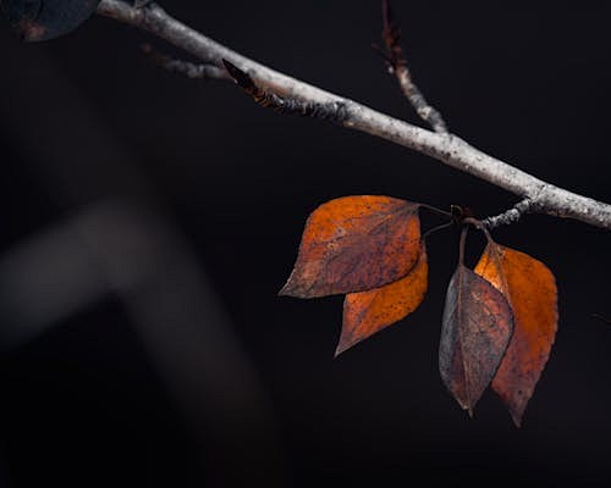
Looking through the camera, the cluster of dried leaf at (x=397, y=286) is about 36.6cm away.
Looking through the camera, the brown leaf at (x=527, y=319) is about 36.6cm away.
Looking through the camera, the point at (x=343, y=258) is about 35.3cm away.
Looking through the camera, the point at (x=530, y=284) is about 36.5cm away.
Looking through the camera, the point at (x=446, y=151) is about 42.5cm away.
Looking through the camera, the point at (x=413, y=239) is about 36.1cm away.
